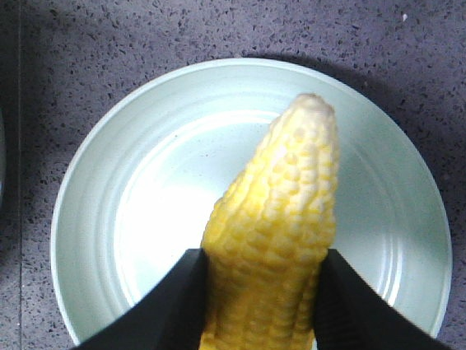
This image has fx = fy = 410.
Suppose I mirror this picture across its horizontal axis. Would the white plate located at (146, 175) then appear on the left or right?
left

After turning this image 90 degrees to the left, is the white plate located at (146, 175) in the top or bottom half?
bottom

